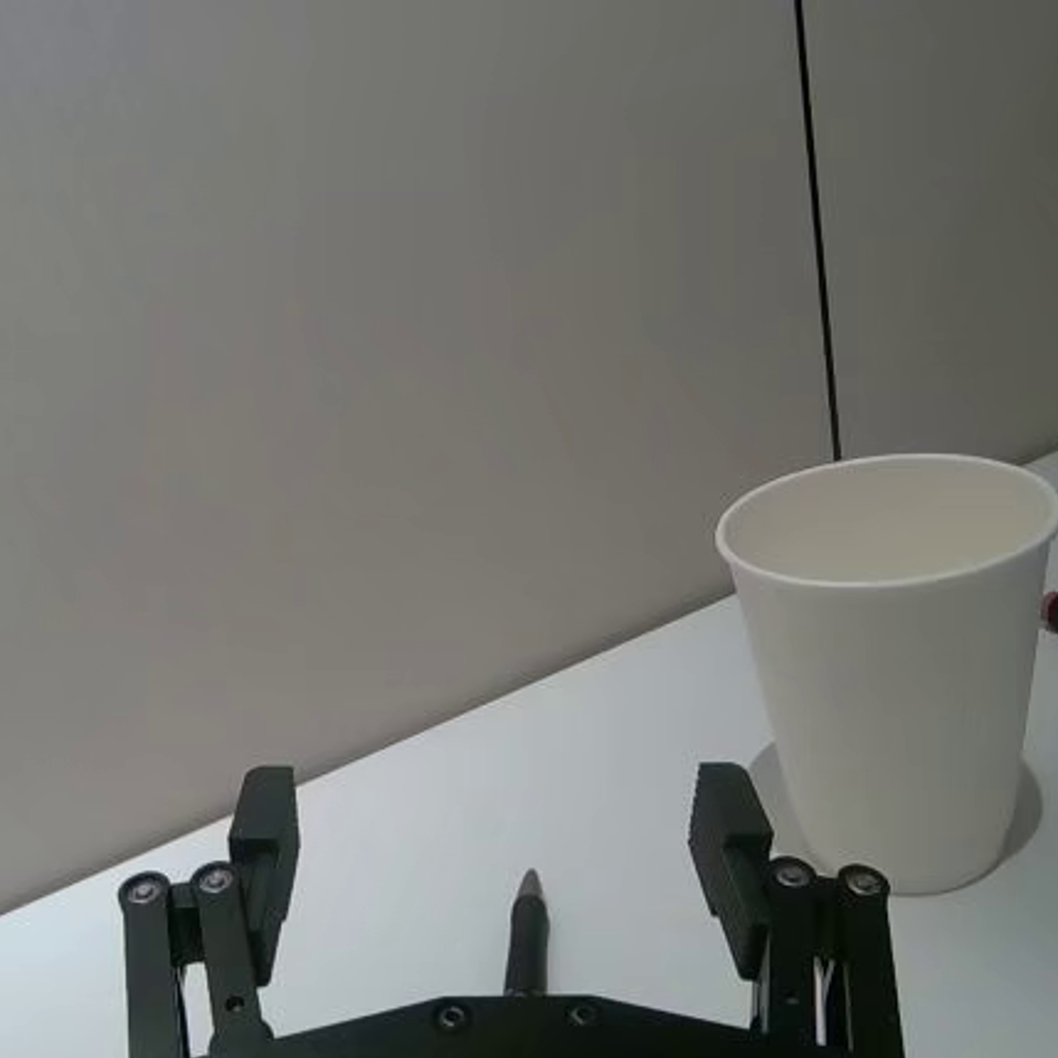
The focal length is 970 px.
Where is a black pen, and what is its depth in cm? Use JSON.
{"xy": [531, 926], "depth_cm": 30.4}
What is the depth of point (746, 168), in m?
0.421
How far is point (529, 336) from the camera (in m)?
0.407
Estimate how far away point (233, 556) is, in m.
0.388
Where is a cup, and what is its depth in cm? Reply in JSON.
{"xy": [938, 615], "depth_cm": 24.0}
